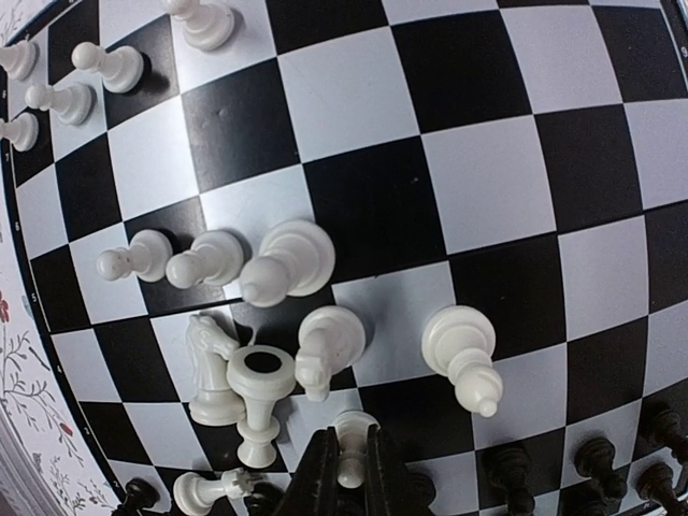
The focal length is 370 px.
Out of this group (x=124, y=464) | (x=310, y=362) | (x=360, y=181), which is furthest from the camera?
(x=124, y=464)

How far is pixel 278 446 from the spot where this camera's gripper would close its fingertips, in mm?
31

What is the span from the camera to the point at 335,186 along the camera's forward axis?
3.66 inches

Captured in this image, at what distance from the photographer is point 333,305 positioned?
0.098m

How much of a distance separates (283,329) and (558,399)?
0.087 metres

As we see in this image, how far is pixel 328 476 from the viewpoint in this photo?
0.224 feet

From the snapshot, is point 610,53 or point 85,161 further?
point 85,161

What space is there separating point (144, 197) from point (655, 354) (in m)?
0.173

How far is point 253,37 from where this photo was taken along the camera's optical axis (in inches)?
3.50

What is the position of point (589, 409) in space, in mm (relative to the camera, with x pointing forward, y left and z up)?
(94, -79, -50)

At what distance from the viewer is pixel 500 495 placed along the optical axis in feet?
0.336

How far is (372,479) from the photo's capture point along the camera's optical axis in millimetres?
68

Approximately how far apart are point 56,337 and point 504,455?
6.91 inches

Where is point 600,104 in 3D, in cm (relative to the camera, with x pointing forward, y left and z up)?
(7.9, -7.1, 4.2)

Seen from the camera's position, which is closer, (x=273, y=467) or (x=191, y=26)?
(x=191, y=26)

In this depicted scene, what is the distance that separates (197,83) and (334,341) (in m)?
0.082

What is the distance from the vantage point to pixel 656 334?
0.087 metres

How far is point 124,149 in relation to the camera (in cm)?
10.0

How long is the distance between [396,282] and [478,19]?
75mm

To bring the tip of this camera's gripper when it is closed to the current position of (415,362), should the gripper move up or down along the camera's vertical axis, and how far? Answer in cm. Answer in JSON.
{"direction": "up", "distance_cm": 2.2}

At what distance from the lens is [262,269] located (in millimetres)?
67

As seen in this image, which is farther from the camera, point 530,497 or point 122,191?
point 122,191

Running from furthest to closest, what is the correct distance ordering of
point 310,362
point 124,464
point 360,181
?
1. point 124,464
2. point 360,181
3. point 310,362

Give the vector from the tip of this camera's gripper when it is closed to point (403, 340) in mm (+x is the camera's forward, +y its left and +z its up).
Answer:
(4, -14, 29)

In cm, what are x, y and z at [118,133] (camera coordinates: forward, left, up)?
(9.9, 7.4, 4.0)

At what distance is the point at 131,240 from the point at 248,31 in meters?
0.071

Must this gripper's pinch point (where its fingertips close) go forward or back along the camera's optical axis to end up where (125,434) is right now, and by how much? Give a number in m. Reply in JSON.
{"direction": "forward", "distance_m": 0.028}
